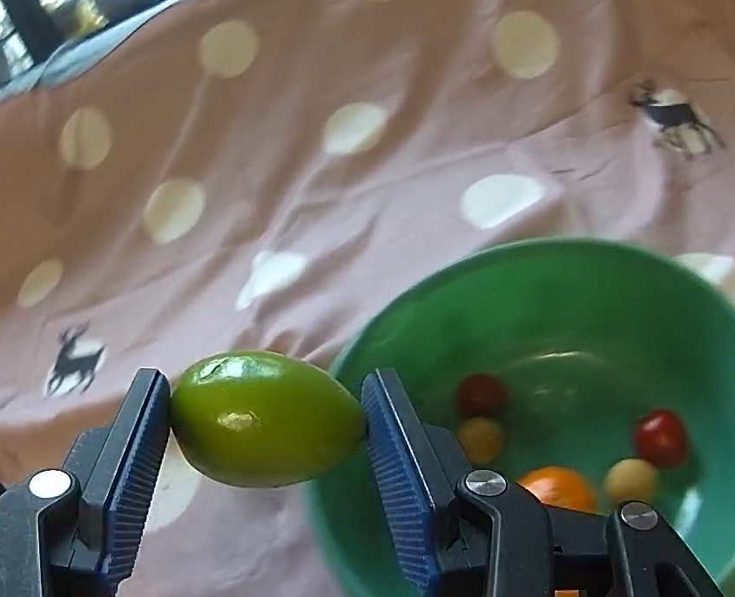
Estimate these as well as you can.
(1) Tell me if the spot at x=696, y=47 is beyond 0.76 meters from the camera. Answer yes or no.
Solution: No
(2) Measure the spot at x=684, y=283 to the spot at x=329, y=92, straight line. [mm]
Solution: 408 millimeters
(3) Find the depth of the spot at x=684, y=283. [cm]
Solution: 22.5 centimeters
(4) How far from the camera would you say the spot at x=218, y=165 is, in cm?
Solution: 51.5 centimeters
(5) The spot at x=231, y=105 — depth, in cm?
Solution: 52.6 centimeters
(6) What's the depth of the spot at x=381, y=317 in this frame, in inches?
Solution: 10.4 inches
